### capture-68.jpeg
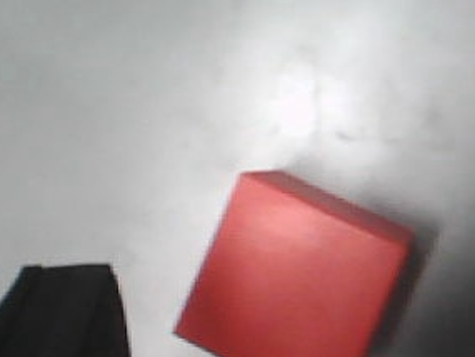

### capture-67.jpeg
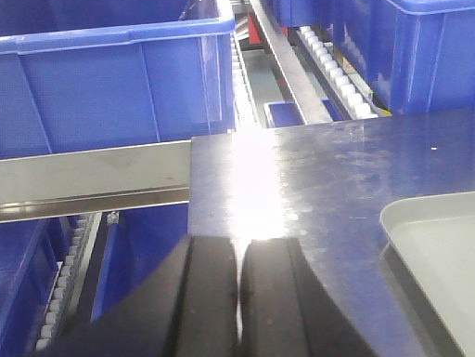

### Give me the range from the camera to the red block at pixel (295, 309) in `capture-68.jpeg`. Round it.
17cm

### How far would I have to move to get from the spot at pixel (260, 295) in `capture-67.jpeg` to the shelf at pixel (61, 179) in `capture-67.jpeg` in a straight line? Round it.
56cm

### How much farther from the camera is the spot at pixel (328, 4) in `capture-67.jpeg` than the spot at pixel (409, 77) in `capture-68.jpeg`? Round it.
62cm

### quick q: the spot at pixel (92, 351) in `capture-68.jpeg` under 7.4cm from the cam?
no

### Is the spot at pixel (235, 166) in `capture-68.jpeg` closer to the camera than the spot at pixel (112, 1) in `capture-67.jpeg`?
yes

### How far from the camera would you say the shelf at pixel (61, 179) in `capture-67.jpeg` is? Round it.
60cm

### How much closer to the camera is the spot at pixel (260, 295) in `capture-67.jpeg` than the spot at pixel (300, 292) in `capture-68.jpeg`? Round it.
7cm

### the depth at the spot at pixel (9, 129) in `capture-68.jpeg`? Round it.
22cm

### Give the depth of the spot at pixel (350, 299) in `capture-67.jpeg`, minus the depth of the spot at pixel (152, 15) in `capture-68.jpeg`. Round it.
9cm

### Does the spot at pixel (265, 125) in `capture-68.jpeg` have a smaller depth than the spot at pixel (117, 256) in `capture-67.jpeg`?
yes

